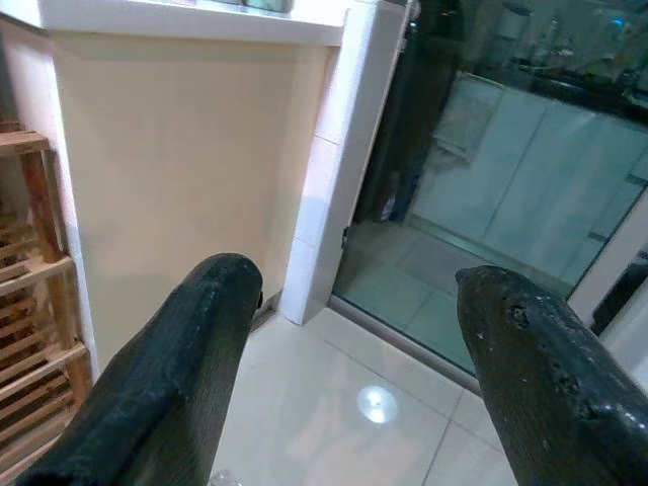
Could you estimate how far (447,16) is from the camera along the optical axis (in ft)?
3.256

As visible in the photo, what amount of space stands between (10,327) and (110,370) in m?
0.749

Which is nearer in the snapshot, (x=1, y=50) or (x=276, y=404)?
(x=1, y=50)

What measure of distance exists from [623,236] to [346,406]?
2.375 ft

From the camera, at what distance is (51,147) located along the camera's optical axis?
48.9cm

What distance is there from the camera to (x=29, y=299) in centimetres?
62.2

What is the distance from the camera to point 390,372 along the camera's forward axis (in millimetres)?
1118

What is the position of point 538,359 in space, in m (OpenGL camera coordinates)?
(0.035, -0.020, -0.067)

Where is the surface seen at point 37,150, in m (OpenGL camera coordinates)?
(-0.340, 0.104, -0.482)

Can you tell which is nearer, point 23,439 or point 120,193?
point 120,193

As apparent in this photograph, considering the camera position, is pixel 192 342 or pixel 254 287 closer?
pixel 192 342

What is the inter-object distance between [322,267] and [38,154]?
71.8 cm

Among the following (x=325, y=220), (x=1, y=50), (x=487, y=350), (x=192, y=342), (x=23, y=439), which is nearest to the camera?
(x=192, y=342)

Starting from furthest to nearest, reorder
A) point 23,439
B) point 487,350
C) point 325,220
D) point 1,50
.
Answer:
point 325,220
point 23,439
point 1,50
point 487,350

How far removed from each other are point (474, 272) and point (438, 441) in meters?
1.041

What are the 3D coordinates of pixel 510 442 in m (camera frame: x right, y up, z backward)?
(0.035, -0.038, -0.076)

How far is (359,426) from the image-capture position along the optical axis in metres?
0.968

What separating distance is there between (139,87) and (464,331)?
528 millimetres

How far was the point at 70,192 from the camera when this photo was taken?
0.509 meters

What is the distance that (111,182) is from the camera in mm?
540

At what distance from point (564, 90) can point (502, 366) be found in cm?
107.6

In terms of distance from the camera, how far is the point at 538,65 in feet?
3.122

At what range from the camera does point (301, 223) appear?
40.92 inches
